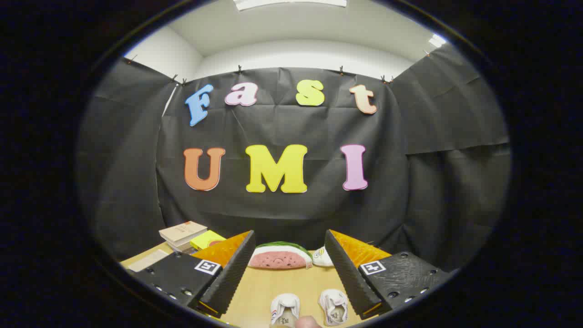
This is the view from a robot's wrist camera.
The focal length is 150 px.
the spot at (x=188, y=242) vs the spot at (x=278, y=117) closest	the spot at (x=188, y=242)
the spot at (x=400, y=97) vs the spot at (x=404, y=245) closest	the spot at (x=404, y=245)
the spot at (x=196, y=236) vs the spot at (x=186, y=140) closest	the spot at (x=196, y=236)
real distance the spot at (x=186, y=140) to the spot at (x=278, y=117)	675 mm
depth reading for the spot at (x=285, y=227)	771 mm
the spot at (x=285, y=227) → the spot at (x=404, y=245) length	838 mm
